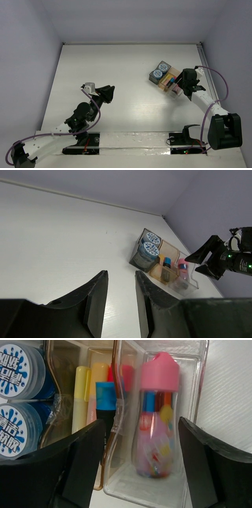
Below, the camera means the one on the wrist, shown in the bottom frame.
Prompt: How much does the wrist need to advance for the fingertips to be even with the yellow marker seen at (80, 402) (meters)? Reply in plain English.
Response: Measured along the approach axis, the fingertips are short of the yellow marker seen at (80, 402) by 0.062 m.

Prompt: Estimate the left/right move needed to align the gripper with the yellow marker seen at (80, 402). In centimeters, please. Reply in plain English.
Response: To line the gripper up with the yellow marker seen at (80, 402), it needs to move 7.9 cm to the left.

